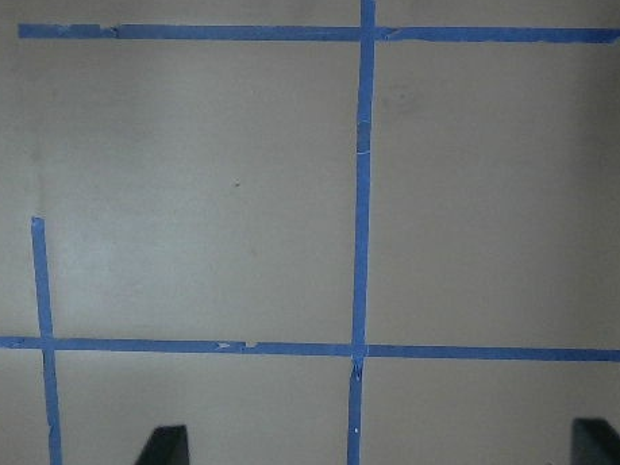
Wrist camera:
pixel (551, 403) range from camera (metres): 0.500
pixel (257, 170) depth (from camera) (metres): 0.468
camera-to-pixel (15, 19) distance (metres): 0.450
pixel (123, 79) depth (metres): 0.457
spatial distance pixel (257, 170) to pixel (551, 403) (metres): 0.297
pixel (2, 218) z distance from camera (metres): 0.486
